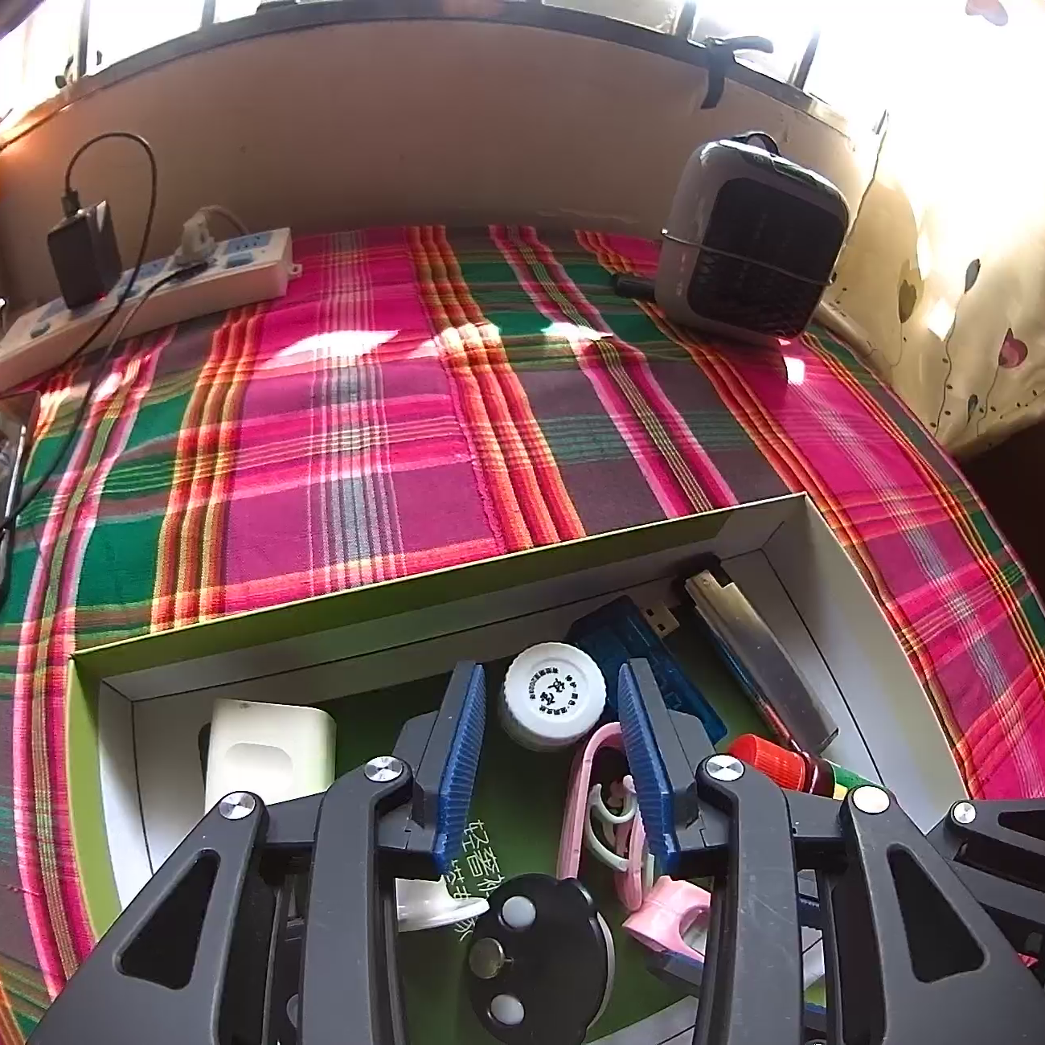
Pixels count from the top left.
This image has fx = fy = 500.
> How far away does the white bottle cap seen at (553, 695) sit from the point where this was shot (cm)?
about 12 centimeters
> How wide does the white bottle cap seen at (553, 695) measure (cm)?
about 3 centimeters
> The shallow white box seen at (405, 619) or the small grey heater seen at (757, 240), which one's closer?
the shallow white box
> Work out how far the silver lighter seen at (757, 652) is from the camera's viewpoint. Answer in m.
about 0.15 meters
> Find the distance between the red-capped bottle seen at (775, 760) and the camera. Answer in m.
about 0.11 meters
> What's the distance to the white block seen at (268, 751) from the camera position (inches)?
about 4 inches
